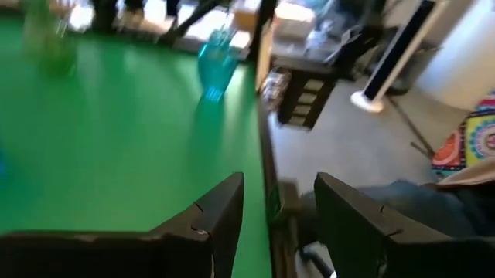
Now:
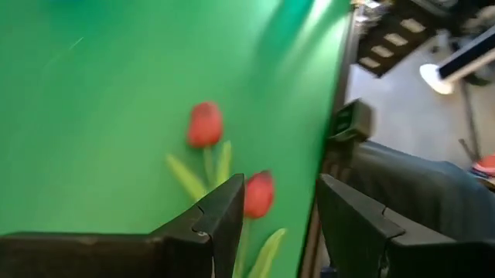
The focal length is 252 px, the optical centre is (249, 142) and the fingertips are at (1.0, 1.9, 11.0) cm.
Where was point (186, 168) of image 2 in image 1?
out of view
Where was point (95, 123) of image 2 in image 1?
out of view
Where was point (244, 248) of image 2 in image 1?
out of view
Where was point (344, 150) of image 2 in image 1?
[285, 229]
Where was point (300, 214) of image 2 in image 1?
out of view
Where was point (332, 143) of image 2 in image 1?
[275, 225]
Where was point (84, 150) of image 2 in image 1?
out of view
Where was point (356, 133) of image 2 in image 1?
[287, 212]
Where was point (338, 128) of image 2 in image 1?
[274, 210]
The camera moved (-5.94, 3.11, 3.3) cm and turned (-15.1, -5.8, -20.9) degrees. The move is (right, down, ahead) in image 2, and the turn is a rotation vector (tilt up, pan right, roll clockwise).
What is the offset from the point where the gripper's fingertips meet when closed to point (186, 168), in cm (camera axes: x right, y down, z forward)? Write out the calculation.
Same point in image 1: out of view, so can't triangulate
Depth: about 24.5 cm
Right of the camera = (x - centre x) * depth / focal length = (186 - 249) * 24.5 / 252 = -6.1 cm
Down from the camera = (y - centre y) * depth / focal length = (168 - 142) * 24.5 / 252 = 2.5 cm
Offset = (right, down, depth) - fingertips = (-6.1, 2.5, 24.5) - (1.0, 1.9, 11.0) = (-7.1, 0.6, 13.5) cm
If I closed now, would that point be between the fingertips? no
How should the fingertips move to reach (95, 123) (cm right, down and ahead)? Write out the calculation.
Same point in image 1: out of view, so can't triangulate
Depth: about 23.1 cm
Right of the camera: about -14.3 cm
Down from the camera: about -1.7 cm
Offset = (right, down, depth) - fingertips = (-14.3, -1.7, 23.1) - (1.0, 1.9, 11.0) = (-15.3, -3.6, 12.1) cm
If I closed now, would that point be between the fingertips? no
